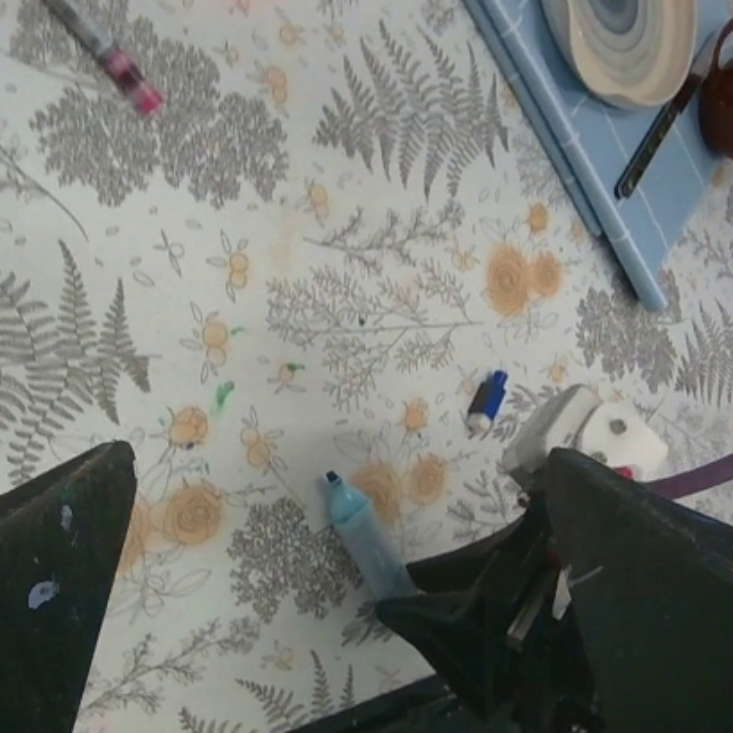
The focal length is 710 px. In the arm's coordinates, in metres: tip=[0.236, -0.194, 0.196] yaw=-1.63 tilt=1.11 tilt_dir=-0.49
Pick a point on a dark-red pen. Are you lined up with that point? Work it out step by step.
Dark-red pen: at (65, 11)
Going straight down, the gripper lands at: (63, 444)
Error right in the picture ≈ -0.010 m
Error up in the picture ≈ 0.173 m
Picture right, in the arm's axes = (cos(yaw), sin(yaw)) = (cos(-1.63), sin(-1.63)) = (-0.059, -0.998)
Picture up, in the arm's axes = (-sin(yaw), cos(yaw)) = (0.998, -0.059)
Move = error right × picture right + error up × picture up = -0.010 × (-0.059, -0.998) + 0.173 × (0.998, -0.059) = (0.173, 0.000) m
New position = tip + move = (0.236, -0.194) + (0.173, 0.000) = (0.409, -0.194) m
Distance to move = √(0.173² + 0.000²) = 0.173 m
Lined up (within 0.02 m)? 0.173 ≥ 0.02, so no
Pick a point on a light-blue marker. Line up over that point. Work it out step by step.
Light-blue marker: at (355, 522)
Going straight down, the gripper lands at: (63, 444)
Error right in the picture ≈ 0.142 m
Error up in the picture ≈ -0.040 m
Picture right, in the arm's axes = (cos(yaw), sin(yaw)) = (cos(-1.63), sin(-1.63)) = (-0.059, -0.998)
Picture up, in the arm's axes = (-sin(yaw), cos(yaw)) = (0.998, -0.059)
Move = error right × picture right + error up × picture up = 0.142 × (-0.059, -0.998) + (-0.040) × (0.998, -0.059) = (-0.048, -0.139) m
New position = tip + move = (0.236, -0.194) + (-0.048, -0.139) = (0.188, -0.333) m
Distance to move = √((-0.048)² + (-0.139)²) = 0.147 m
Lined up before moving (within 0.02 m)? 0.147 ≥ 0.02, so no
